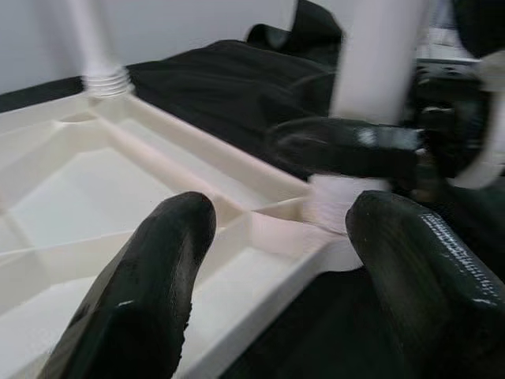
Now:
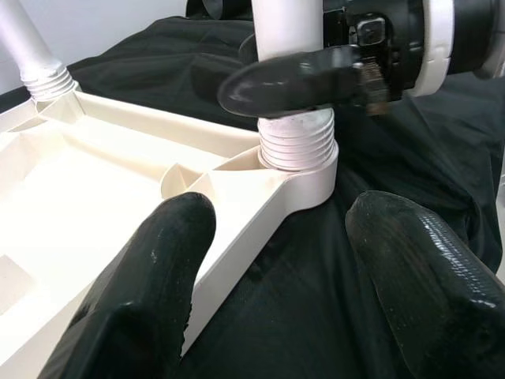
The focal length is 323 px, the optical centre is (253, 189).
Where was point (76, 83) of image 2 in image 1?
[130, 87]
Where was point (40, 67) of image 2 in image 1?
[101, 66]
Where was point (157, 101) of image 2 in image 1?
[207, 121]
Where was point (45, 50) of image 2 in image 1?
[112, 49]
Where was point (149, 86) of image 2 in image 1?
[202, 104]
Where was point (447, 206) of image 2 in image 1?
hidden
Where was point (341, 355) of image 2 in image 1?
out of view
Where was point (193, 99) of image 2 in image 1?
[244, 128]
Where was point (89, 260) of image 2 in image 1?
hidden
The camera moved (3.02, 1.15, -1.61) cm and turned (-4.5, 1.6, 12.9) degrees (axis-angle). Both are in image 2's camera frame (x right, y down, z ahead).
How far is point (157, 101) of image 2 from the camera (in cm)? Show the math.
Same point in image 1: (207, 121)
Lens distortion: small
Corrected for the turn = (207, 121) rotated by (4.5, -1.6, -12.9) degrees = (180, 107)
Shift in x = 180 - 157 = 23 px
Pixels from centre = 180 - 253 = -73 px
Depth = (focal length × move right - pixels from centre × move ahead) / shift = (323 × 3.02 - (-73) × (-1.61)) / 23 = (975.46 - 117.53) / 23 = 857.93 / 23 = 37.3 cm
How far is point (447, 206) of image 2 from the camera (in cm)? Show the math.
Same point in image 1: hidden, so can't triangulate
Depth ≈ 21.8 cm
